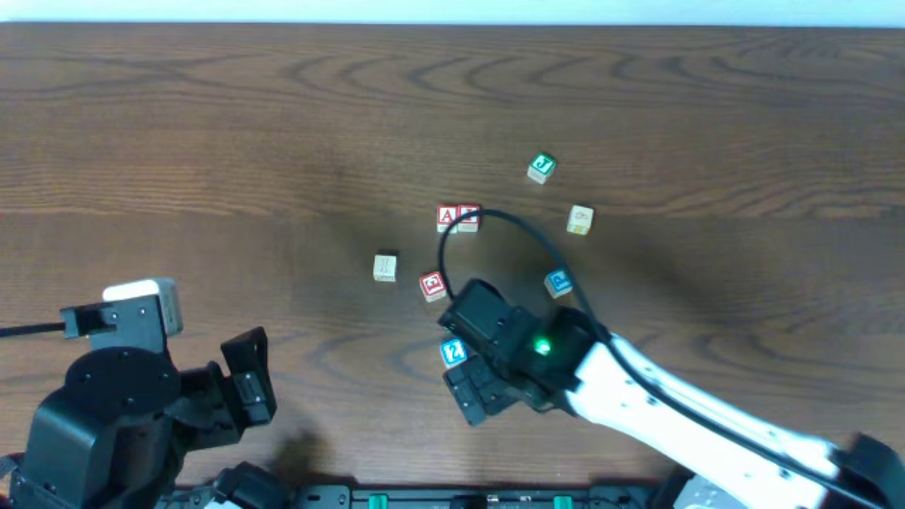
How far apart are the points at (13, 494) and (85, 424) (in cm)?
7.4
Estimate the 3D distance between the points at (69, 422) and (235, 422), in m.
0.157
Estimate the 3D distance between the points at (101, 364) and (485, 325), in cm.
32.0
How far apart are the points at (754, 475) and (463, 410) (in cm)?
33.8
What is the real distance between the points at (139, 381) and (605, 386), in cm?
32.2
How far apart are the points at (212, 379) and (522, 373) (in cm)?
23.8
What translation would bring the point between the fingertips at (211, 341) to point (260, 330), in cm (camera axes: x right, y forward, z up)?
4.7, -1.8, 1.2
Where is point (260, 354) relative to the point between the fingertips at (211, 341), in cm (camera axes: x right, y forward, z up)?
4.9, -2.2, -0.7
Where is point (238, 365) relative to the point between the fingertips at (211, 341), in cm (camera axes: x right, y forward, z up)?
4.8, -7.7, -0.7
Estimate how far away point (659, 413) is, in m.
0.468
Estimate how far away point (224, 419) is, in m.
0.459
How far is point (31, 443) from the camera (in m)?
0.320
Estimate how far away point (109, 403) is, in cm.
32.7
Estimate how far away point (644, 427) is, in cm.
47.3
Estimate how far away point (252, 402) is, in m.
0.477
